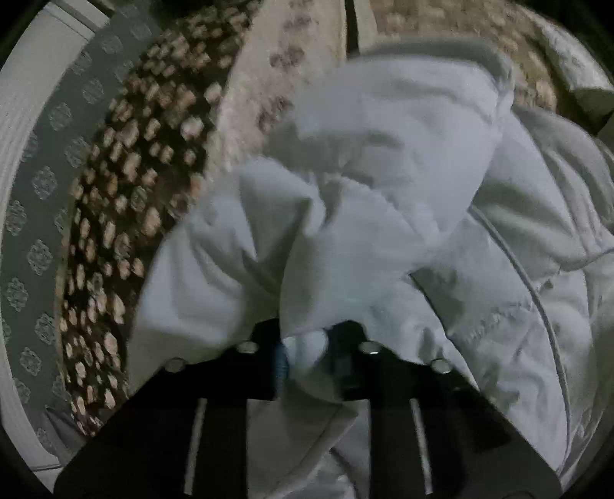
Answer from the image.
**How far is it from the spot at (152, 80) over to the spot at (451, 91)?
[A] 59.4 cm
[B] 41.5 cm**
A

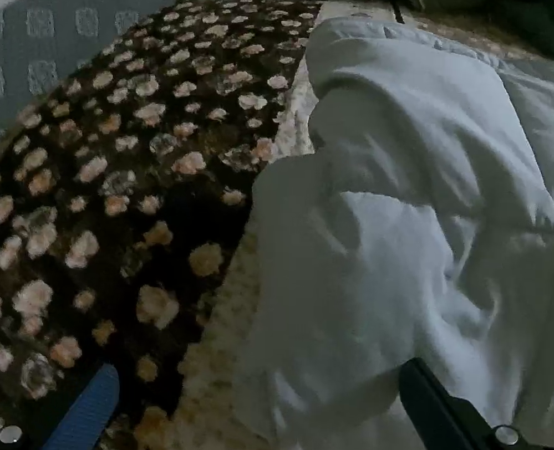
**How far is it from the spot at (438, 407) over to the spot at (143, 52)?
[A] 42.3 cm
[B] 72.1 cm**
B

